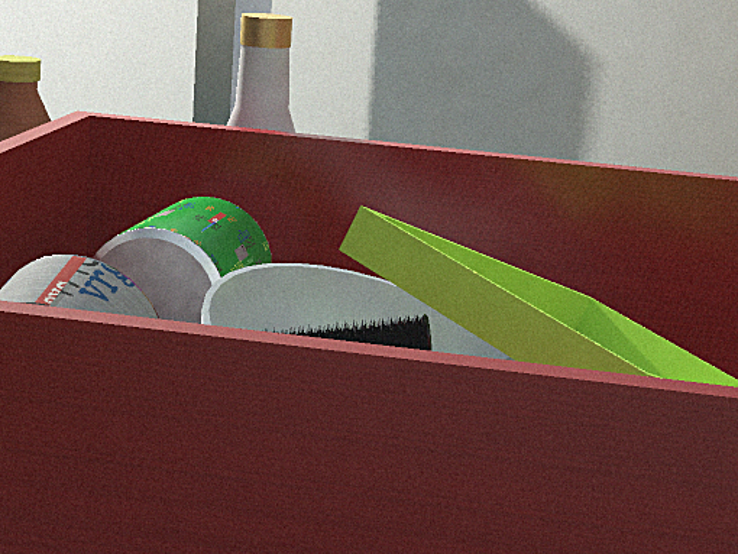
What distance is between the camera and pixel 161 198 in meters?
0.907

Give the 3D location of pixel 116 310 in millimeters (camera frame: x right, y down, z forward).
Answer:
(-101, 13, 626)

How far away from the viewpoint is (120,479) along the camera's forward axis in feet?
1.717

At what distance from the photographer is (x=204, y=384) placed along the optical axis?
0.510m

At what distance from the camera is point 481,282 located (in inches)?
22.48

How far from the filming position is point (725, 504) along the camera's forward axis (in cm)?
49.1

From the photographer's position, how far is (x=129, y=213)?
91.2 cm

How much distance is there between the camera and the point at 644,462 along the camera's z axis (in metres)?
0.492

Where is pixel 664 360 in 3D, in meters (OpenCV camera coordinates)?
(0.133, 0.038, 0.703)

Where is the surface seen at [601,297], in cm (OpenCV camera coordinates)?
(13.1, 1.1, 87.9)

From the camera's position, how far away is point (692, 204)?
858 millimetres

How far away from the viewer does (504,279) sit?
27.15 inches
